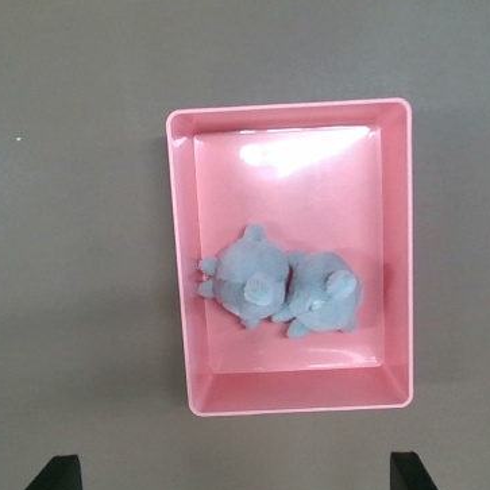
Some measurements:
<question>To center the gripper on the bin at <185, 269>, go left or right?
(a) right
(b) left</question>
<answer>(b) left</answer>
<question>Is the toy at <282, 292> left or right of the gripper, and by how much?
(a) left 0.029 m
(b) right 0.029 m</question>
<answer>(b) right 0.029 m</answer>
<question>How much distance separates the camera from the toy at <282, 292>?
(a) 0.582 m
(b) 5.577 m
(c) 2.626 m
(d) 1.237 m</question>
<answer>(a) 0.582 m</answer>
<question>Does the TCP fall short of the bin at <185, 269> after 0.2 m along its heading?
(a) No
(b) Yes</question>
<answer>(b) Yes</answer>
